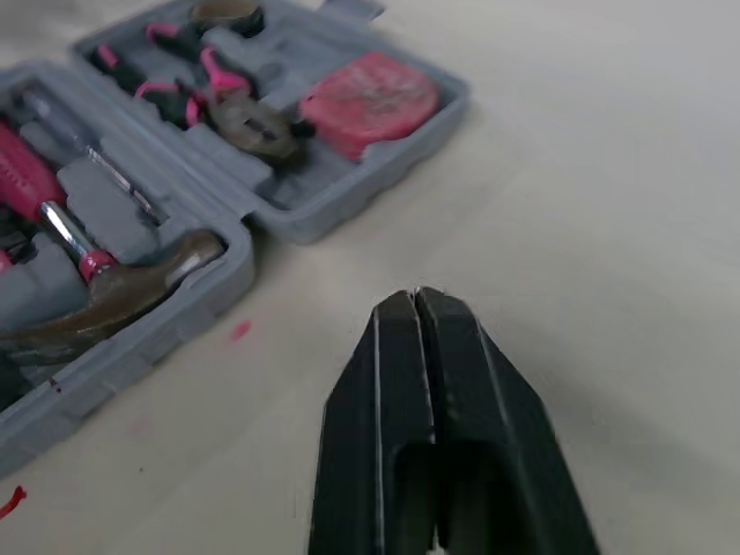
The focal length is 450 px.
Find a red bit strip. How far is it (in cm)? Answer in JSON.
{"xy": [19, 494], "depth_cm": 13.7}
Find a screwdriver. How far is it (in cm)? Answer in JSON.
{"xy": [65, 126], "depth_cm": 21.3}
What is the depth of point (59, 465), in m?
0.14
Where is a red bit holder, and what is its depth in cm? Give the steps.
Pixel: (378, 98)
Edge pixels: (320, 137), (420, 71)
Size in pixels = sqrt((420 - 320)**2 + (137 - 71)**2) = 120 px
Real size ~ 5.9 cm
Distance from the camera = focal length * real size / size in pixels = 450 * 5.9 / 120 = 22.1 cm
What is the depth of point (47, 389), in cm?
13.5
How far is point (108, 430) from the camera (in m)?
0.15
